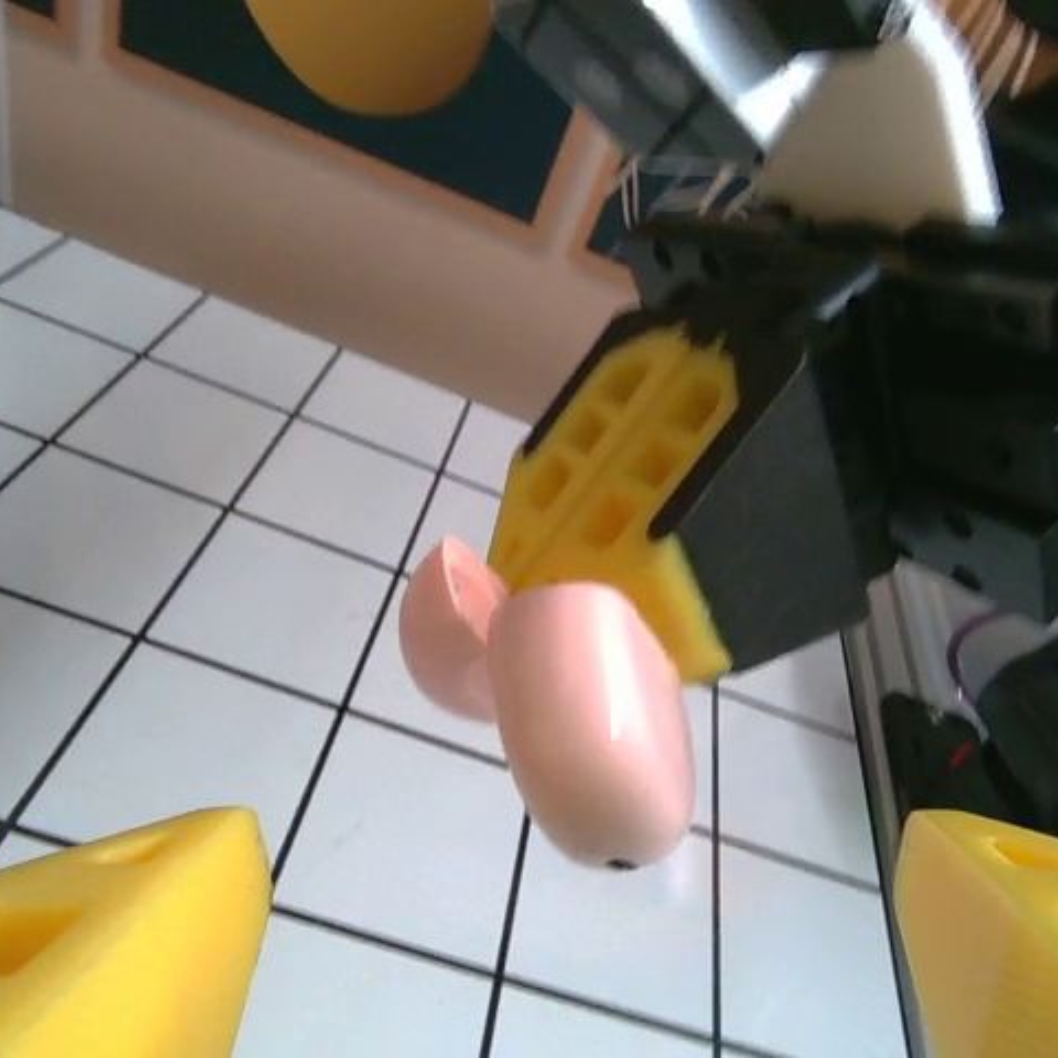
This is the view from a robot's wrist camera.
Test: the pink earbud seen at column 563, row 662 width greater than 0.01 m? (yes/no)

Yes.

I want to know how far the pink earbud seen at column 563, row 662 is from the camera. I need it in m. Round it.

0.11 m, roughly.

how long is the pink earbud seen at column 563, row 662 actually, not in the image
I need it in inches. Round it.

I'd put the pink earbud seen at column 563, row 662 at 2 in.

